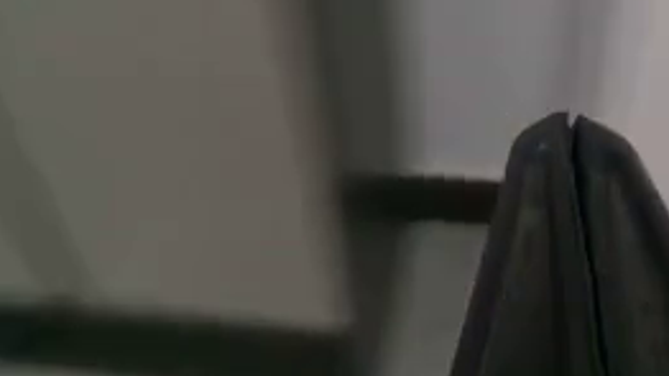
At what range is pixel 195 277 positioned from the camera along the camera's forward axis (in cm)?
70.0

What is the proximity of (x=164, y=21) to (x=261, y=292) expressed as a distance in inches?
10.07

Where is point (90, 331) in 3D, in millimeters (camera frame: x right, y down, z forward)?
(-231, 140, 882)

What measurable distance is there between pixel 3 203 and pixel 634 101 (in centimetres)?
47.3

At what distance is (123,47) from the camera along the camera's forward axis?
54.5cm

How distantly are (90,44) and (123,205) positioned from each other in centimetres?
14.6

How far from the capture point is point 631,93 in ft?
1.555

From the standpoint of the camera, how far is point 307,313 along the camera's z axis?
70.2cm

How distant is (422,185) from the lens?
93.3 cm

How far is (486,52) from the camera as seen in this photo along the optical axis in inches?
31.08

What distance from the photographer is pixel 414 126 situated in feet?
2.879

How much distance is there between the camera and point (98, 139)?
0.612 meters

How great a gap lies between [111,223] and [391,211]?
273 mm

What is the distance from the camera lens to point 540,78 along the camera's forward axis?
79.4 cm

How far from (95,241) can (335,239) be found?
191 mm

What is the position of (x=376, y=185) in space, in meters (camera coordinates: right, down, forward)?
(0.041, -0.002, 0.761)

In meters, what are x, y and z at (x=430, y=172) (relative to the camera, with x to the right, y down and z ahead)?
(0.108, -0.017, 0.921)
